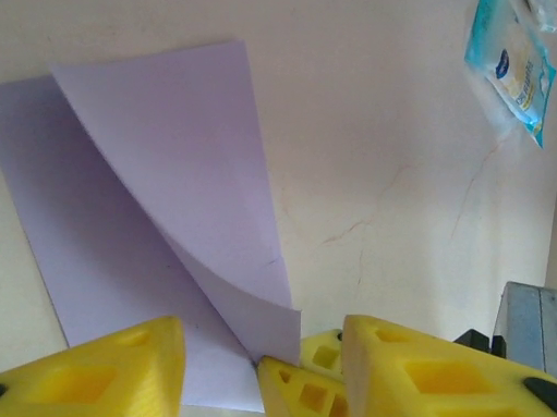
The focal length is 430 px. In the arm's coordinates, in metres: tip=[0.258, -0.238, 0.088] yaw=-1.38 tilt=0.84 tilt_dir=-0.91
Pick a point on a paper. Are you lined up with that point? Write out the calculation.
Paper: pixel (113, 270)
Spot straight below the gripper: (110, 267)
Gap right in the image: about 0.002 m
Gap up in the image: about -0.001 m
Image right, in the arm's axes = (cos(yaw), sin(yaw)) = (cos(-1.38), sin(-1.38)) = (0.190, -0.982)
Image up, in the arm's axes = (-sin(yaw), cos(yaw)) = (0.982, 0.190)
Move = gap right * image right + gap up * image up = 0.002 * (0.190, -0.982) + (-0.001) * (0.982, 0.190) = (-0.001, -0.002) m
New position = tip + move = (0.258, -0.238) + (-0.001, -0.002) = (0.257, -0.240) m
Distance to move = sqrt((-0.001)^2 + (-0.002)^2) = 0.002 m
Lined up (within 0.02 m)? 0.002 < 0.02, so yes
